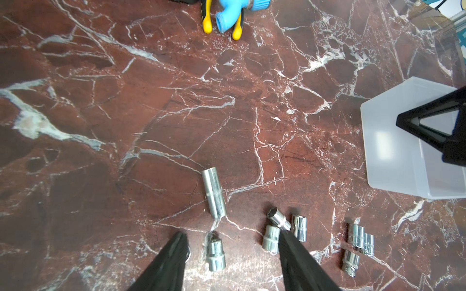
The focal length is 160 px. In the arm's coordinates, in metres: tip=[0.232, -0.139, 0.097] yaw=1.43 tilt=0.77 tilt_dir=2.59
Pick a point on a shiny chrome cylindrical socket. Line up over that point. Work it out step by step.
Shiny chrome cylindrical socket: pixel (212, 186)
Where the gripper would land: (203, 213)
Offset right in the image ~ 0.005 m
Offset up in the image ~ 0.026 m
Image right, in the arm's axes = (cos(yaw), sin(yaw)) = (cos(1.43), sin(1.43)) = (0.140, 0.990)
Image up, in the arm's axes = (-sin(yaw), cos(yaw)) = (-0.990, 0.140)
Move = offset right * image right + offset up * image up = 0.005 * (0.140, 0.990) + 0.026 * (-0.990, 0.140) = (-0.025, 0.009) m
Goal = tip + move = (0.232, -0.139) + (-0.025, 0.009) = (0.207, -0.130) m
Length of the move = sqrt((-0.025)**2 + 0.009**2) = 0.027 m
Lined up to begin with (within 0.02 m)? 0.027 >= 0.02, so no
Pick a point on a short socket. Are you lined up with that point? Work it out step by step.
Short socket: pixel (275, 215)
Where the gripper would land: (203, 213)
Offset right in the image ~ 0.078 m
Offset up in the image ~ -0.005 m
Image right, in the arm's axes = (cos(yaw), sin(yaw)) = (cos(1.43), sin(1.43)) = (0.140, 0.990)
Image up, in the arm's axes = (-sin(yaw), cos(yaw)) = (-0.990, 0.140)
Move = offset right * image right + offset up * image up = 0.078 * (0.140, 0.990) + (-0.005) * (-0.990, 0.140) = (0.016, 0.077) m
Goal = tip + move = (0.232, -0.139) + (0.016, 0.077) = (0.248, -0.062) m
Length of the move = sqrt(0.016**2 + 0.077**2) = 0.079 m
Lined up (within 0.02 m)? 0.079 >= 0.02, so no
